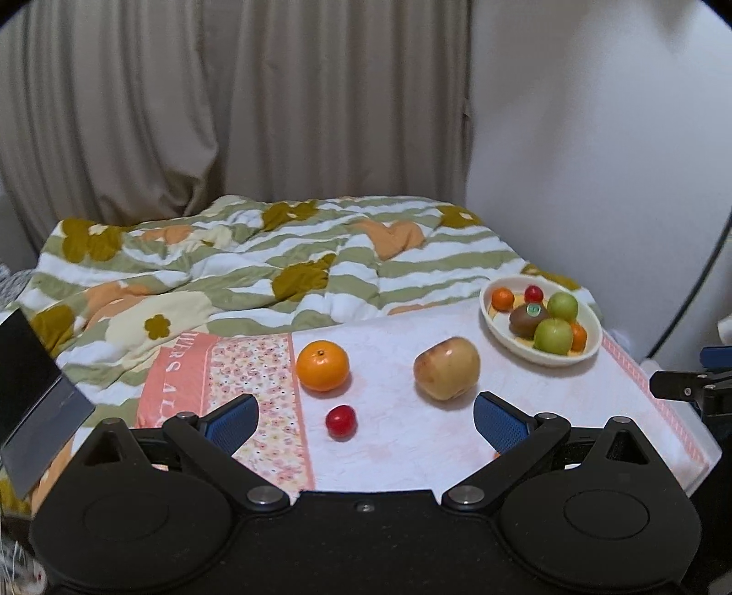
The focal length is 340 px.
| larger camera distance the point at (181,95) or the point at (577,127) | The point at (181,95) |
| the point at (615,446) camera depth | 7.8 cm |
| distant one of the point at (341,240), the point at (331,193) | The point at (331,193) |
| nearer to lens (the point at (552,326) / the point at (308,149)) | The point at (552,326) |
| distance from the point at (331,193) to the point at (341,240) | 58.9 cm |
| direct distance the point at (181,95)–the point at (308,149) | 60.4 cm |
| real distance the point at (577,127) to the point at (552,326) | 83.8 cm |
